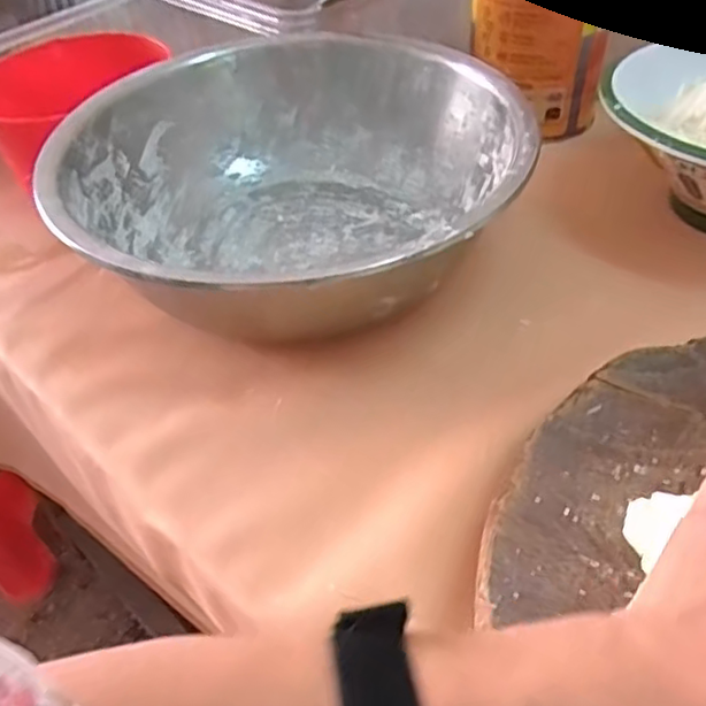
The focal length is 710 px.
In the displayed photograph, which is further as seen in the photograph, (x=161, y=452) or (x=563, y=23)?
(x=563, y=23)

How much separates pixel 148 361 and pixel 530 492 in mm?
282

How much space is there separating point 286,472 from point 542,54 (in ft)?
1.466

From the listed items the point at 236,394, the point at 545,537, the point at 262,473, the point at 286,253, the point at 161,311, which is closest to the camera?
the point at 545,537

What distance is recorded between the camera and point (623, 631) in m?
0.205

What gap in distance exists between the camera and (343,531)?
38.8cm

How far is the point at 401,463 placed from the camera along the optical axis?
1.390 feet

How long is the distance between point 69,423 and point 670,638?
387mm

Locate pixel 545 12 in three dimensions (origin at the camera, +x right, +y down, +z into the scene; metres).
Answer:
(0.164, -0.290, 0.606)

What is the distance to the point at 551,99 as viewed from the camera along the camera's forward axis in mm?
649

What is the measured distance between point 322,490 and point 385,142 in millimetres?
362

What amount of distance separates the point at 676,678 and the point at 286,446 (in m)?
0.277

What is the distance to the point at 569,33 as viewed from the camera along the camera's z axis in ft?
2.030

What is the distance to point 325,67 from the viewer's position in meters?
0.628

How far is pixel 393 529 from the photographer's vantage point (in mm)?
387

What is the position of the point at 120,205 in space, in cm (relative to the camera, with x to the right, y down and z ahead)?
(-18.7, -11.9, 57.2)

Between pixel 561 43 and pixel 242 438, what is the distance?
1.476ft

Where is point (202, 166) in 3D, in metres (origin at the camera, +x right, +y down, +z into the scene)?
(-0.134, -0.167, 0.637)

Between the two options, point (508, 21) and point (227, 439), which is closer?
point (227, 439)

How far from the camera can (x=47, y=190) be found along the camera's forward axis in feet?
1.529

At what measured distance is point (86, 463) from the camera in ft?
1.465

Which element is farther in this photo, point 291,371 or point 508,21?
point 508,21

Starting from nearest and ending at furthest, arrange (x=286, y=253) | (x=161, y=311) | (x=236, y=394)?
(x=236, y=394)
(x=161, y=311)
(x=286, y=253)
